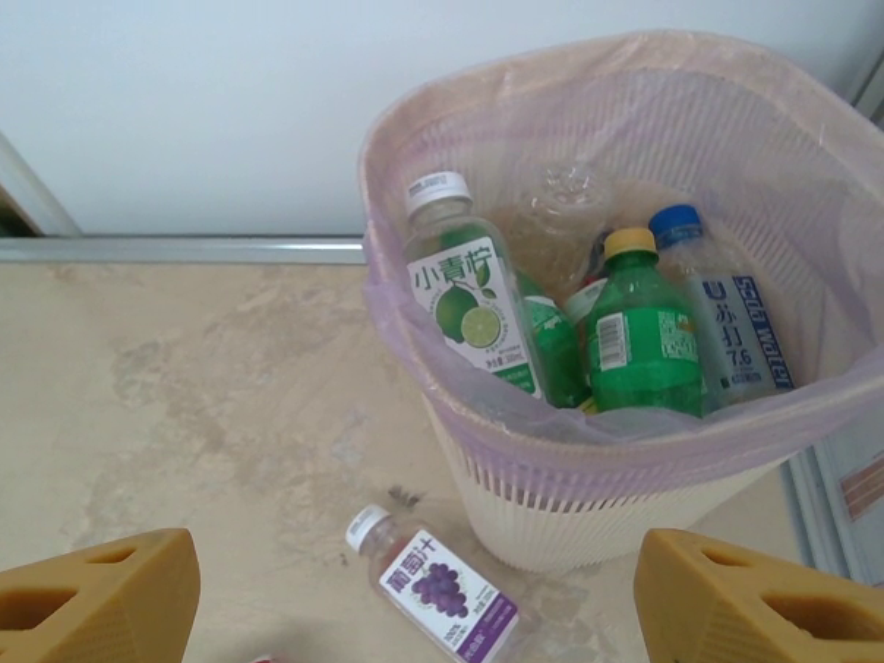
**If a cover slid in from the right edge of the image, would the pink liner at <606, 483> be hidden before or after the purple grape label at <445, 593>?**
before

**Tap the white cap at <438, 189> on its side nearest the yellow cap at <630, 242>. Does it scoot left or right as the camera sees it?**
left

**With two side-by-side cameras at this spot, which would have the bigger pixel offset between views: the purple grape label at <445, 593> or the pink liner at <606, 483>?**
the pink liner

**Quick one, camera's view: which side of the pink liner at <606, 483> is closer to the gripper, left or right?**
left

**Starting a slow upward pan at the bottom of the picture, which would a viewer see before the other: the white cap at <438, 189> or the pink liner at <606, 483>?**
the pink liner

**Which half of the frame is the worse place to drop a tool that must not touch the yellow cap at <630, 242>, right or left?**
right

